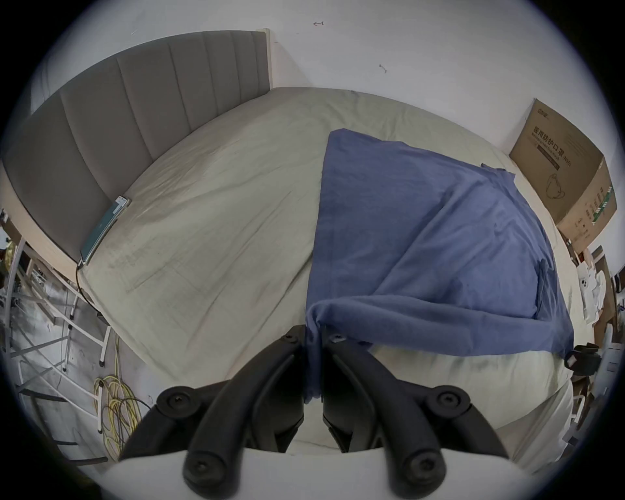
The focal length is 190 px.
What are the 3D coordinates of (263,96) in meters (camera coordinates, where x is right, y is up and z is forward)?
(-0.223, 0.703, 0.630)

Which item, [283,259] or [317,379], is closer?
[317,379]

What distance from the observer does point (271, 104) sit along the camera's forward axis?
1.689ft

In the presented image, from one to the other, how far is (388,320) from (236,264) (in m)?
0.156

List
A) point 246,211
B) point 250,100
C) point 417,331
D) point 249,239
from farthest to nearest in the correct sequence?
point 250,100 → point 246,211 → point 249,239 → point 417,331

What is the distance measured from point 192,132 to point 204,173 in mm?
329

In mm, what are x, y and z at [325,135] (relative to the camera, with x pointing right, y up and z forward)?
(26, 245, 346)

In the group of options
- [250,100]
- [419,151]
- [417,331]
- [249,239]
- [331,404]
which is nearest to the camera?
[331,404]

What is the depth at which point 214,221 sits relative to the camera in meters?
0.215

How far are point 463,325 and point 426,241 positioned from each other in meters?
0.105

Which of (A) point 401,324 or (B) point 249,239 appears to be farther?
(B) point 249,239

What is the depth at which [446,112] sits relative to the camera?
63.1cm

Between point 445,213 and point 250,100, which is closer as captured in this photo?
point 445,213

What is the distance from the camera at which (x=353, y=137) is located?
0.336m

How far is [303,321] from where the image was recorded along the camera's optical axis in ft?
0.505

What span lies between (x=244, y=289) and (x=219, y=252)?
0.186 feet

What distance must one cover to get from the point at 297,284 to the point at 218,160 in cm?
29.0

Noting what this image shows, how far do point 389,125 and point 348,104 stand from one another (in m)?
0.206

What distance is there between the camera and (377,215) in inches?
8.56

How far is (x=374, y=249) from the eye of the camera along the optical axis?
0.628 feet

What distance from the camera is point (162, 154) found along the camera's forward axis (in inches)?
13.76

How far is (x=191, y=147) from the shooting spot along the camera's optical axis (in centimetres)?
34.8

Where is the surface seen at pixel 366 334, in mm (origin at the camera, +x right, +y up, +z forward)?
(42, -66, 133)
